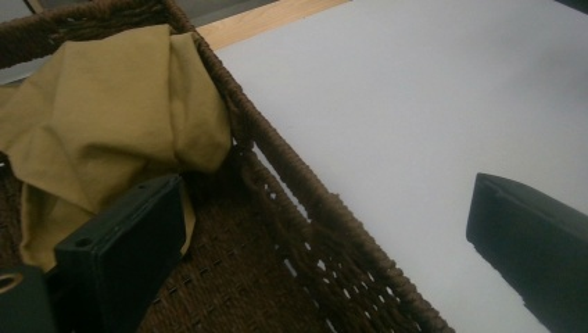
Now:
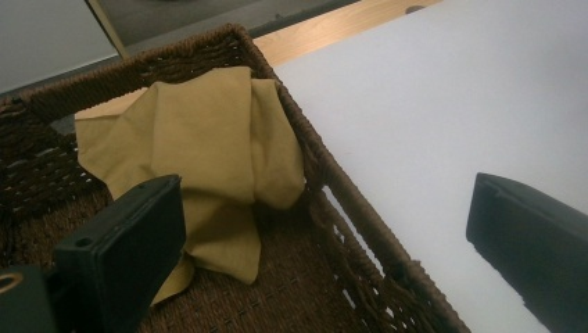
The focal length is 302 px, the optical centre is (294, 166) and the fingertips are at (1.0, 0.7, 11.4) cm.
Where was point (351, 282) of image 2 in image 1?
[285, 243]
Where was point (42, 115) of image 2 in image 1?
out of view
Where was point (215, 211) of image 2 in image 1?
[132, 173]
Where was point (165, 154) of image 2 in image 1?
[69, 110]
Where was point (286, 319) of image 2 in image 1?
[221, 293]
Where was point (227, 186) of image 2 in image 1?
[141, 142]
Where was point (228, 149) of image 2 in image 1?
[142, 104]
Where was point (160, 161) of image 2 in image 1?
[62, 117]
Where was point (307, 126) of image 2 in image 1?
[226, 76]
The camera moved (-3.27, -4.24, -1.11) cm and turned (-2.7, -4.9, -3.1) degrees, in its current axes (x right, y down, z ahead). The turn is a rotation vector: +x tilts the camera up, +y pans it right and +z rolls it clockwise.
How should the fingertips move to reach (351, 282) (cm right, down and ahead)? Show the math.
Match in image 1: (285, 243)
Lens distortion: small
Without the rotation = (285, 243) rotated by (2.7, 4.9, 3.1) degrees = (307, 228)
Disparity in y = 228 - 282 = -54 px
Pixels from centre = 228 - 166 = 62 px
Depth = (focal length × move down - pixels from centre × move ahead) / disparity = (302 × (-4.24) - 62 × (-1.11)) / (-54) = (-1280.48 - (-68.82)) / (-54) = -1211.66 / (-54) = 22.4 cm
Right of the camera = (x - centre x) × depth / focal length = (351 - 294) × 22.4 / 302 = 4.2 cm
Down from the camera = (y - centre y) × depth / focal length = (282 - 166) × 22.4 / 302 = 8.6 cm
Offset = (right, down, depth) - fingertips = (4.2, 8.6, 22.4) - (1.0, 0.7, 11.4) = (3.2, 7.9, 11.0) cm
Between the fingers? no
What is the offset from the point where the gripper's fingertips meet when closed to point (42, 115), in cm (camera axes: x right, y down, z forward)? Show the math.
Match in image 1: out of view, so can't triangulate
Estimated depth ≈ 22.6 cm
Right of the camera ≈ -19.1 cm
Down from the camera ≈ -3.8 cm
Offset = (right, down, depth) - fingertips = (-19.1, -3.8, 22.6) - (1.0, 0.7, 11.4) = (-20.1, -4.5, 11.2) cm
Between the fingers? no
